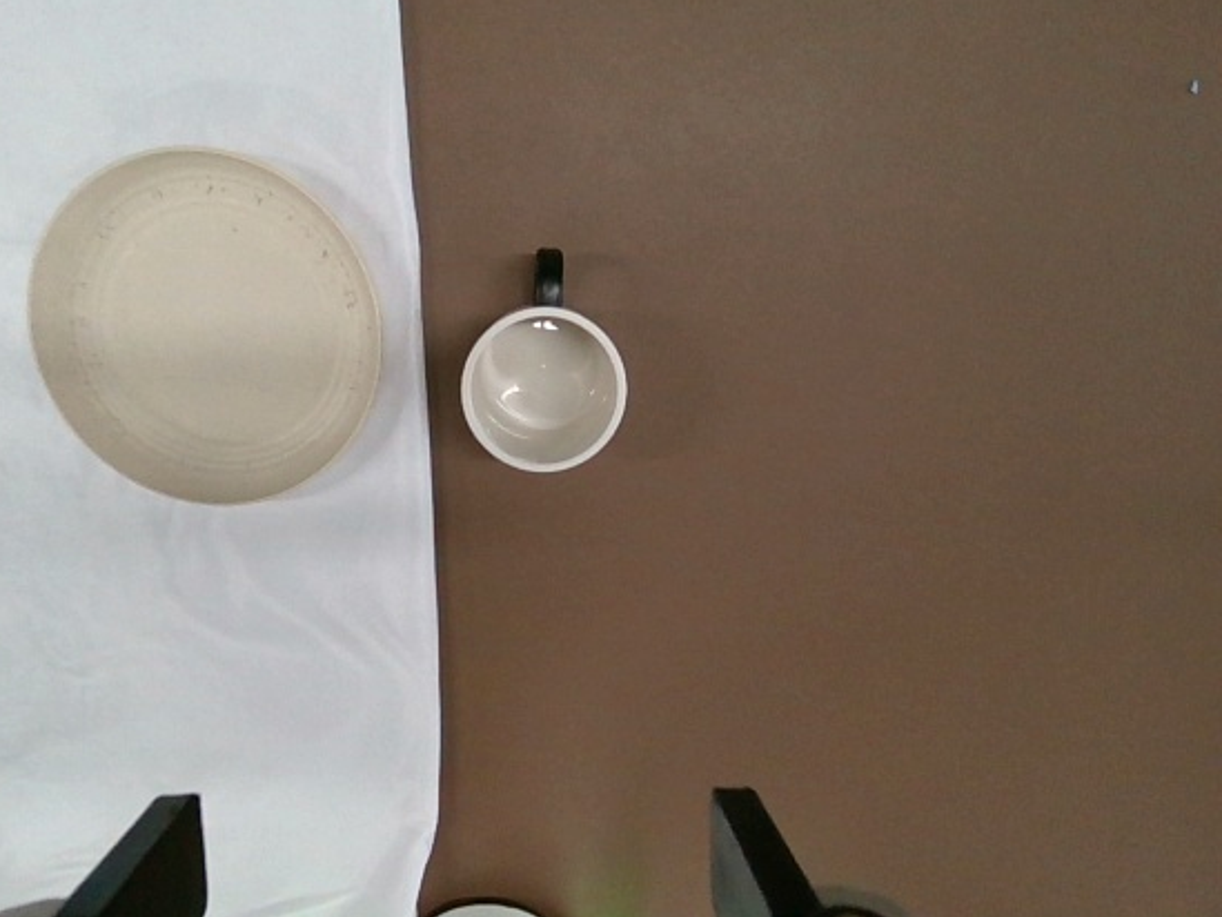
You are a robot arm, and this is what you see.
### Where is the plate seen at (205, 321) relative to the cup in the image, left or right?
left

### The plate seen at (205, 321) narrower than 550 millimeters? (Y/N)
Y

